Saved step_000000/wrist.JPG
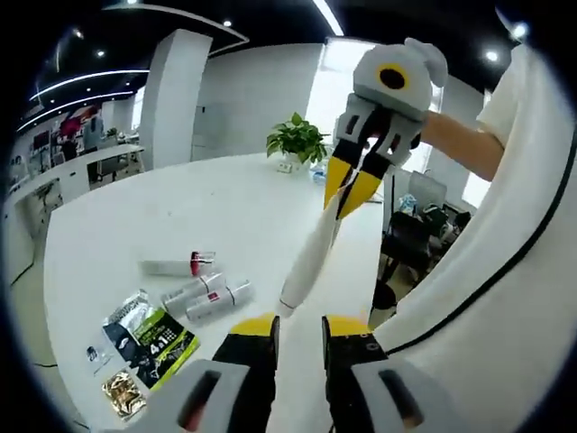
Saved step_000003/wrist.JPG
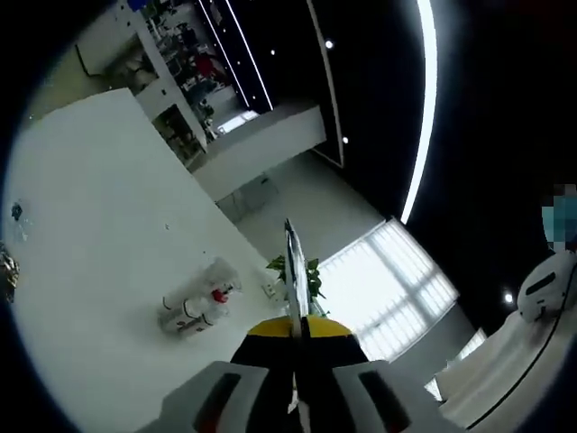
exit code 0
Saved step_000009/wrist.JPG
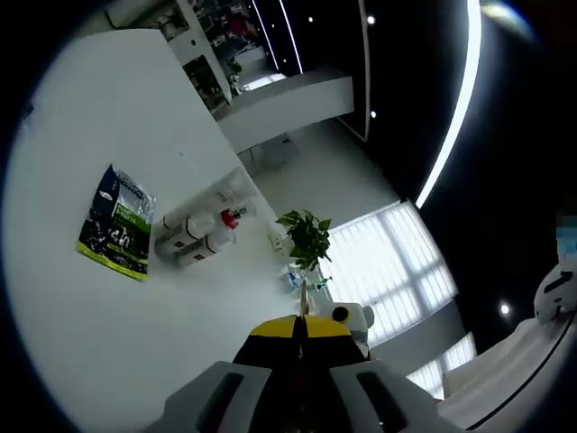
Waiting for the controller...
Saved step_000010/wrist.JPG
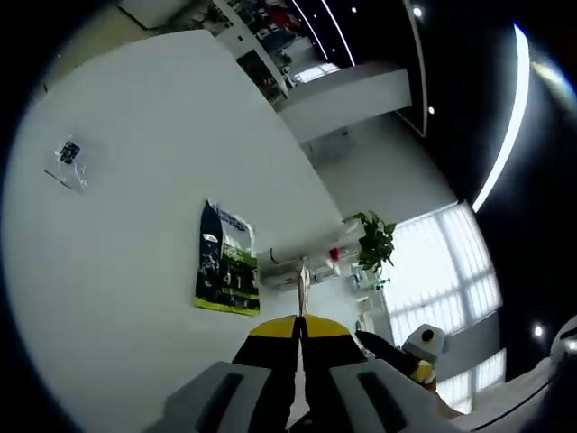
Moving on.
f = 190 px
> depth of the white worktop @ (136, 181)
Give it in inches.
Approximately 5.9 in
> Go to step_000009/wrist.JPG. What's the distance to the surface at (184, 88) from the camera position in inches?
Approximately 20.6 in
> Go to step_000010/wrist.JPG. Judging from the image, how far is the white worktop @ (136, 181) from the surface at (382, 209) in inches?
Approximately 110.5 in
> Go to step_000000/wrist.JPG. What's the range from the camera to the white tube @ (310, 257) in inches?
Approximately 6.6 in
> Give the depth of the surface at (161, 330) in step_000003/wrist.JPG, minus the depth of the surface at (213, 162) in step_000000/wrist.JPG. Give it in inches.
-33.9 in
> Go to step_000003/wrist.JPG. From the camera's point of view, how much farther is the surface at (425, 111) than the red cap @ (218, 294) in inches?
Approximately 31.6 in
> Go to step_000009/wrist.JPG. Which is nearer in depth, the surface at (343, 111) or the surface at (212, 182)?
The surface at (212, 182)
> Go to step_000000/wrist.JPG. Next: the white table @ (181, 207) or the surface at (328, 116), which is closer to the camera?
The white table @ (181, 207)
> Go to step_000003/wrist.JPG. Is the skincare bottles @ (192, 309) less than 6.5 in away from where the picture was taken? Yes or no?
No
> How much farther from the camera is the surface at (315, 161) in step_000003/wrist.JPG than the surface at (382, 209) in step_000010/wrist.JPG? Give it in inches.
50.0 in
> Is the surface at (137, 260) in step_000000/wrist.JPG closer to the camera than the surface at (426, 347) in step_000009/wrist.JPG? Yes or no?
Yes
